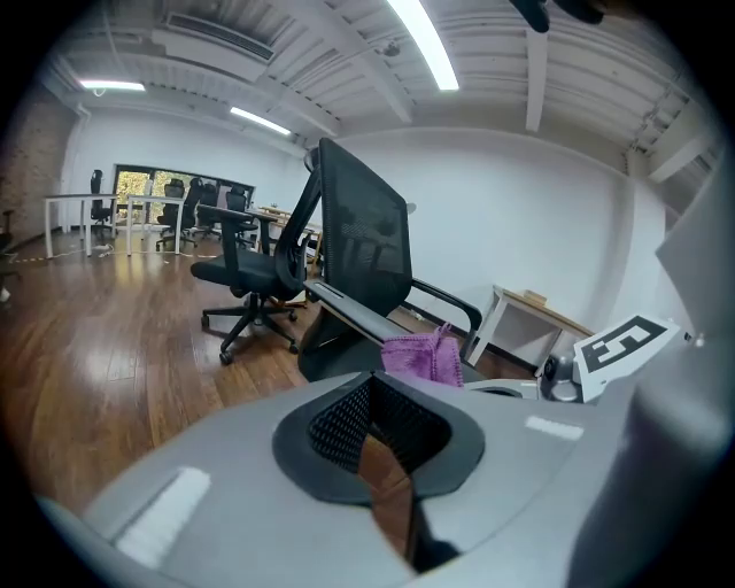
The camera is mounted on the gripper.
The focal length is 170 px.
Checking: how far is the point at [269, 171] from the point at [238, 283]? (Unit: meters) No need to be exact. About 4.65 m.
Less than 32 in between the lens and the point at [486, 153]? No.
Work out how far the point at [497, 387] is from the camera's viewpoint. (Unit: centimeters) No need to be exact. About 12 cm.
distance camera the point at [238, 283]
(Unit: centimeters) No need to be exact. About 67 cm.
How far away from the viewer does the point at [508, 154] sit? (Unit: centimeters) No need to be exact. About 141 cm.
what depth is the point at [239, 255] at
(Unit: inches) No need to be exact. About 36 in.
